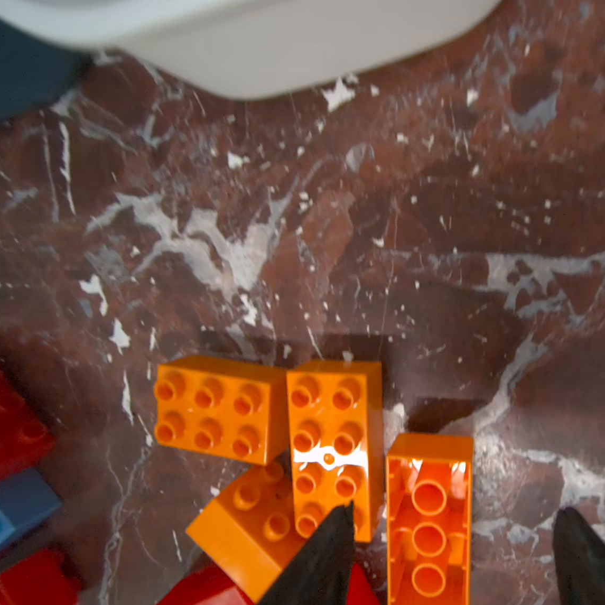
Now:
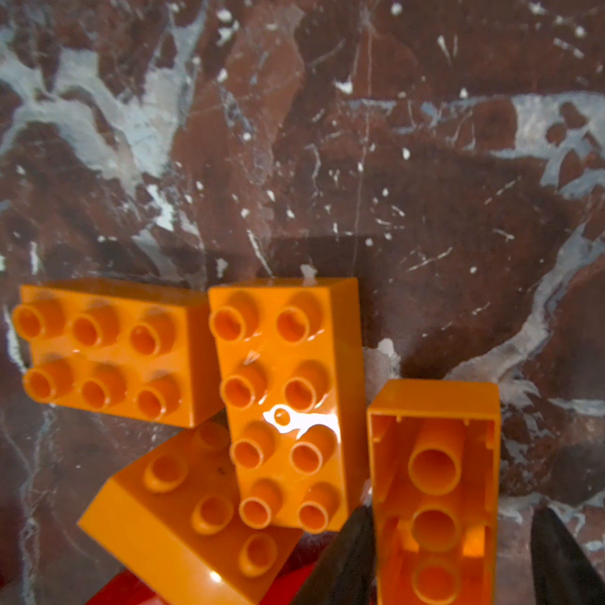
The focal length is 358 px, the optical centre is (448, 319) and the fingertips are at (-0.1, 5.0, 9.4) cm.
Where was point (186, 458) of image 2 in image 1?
[258, 486]
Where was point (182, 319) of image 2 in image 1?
[267, 391]
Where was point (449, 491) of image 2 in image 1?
[438, 513]
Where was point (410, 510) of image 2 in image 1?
[412, 526]
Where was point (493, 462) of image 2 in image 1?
[468, 494]
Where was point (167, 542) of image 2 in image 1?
[249, 546]
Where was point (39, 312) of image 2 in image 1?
[172, 384]
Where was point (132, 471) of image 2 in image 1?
[226, 494]
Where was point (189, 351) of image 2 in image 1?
[269, 412]
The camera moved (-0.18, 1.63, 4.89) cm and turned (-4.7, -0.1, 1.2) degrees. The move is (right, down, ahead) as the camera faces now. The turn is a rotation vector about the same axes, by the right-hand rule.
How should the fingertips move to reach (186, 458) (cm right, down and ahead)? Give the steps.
In image 1: (258, 486)
Lens distortion: small
Without the rotation = (258, 486) rotated by (4.7, 0.1, -1.2) degrees = (268, 455)
Shift in x = 268 - 186 = 82 px
Pixels from centre = 268 - 448 = -180 px
Depth = (focal length * move right - pixels from centre * move ahead) / shift = (358 * (-0.18) - (-180) * 4.89) / 82 = (-64.44 - (-880.2)) / 82 = 815.76 / 82 = 9.9 cm
Right of the camera: about -7.3 cm
Down from the camera: about 3.6 cm
Offset = (right, down, depth) - fingertips = (-7.3, 3.6, 9.9) - (-0.1, 5.0, 9.4) = (-7.2, -1.4, 0.5) cm
Between the fingers? no
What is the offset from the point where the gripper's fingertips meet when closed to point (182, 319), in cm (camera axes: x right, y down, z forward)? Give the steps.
In image 1: (267, 391)
Lens distortion: small
Without the rotation = (267, 391) rotated by (4.7, 0.1, -1.2) degrees = (271, 365)
Shift in x = 271 - 182 = 89 px
Pixels from centre = 271 - 448 = -177 px
Depth = (focal length * move right - pixels from centre * move ahead) / shift = (358 * (-0.18) - (-177) * 4.89) / 89 = (-64.44 - (-865.53)) / 89 = 801.09 / 89 = 9.0 cm
Right of the camera = (x - centre x) * depth / focal length = (182 - 448) * 9.0 / 358 = -6.7 cm
Down from the camera = (y - centre y) * depth / focal length = (319 - 319) * 9.0 / 358 = 0.0 cm
Offset = (right, down, depth) - fingertips = (-6.7, 0.0, 9.0) - (-0.1, 5.0, 9.4) = (-6.6, -5.0, -0.4) cm
Between the fingers? no
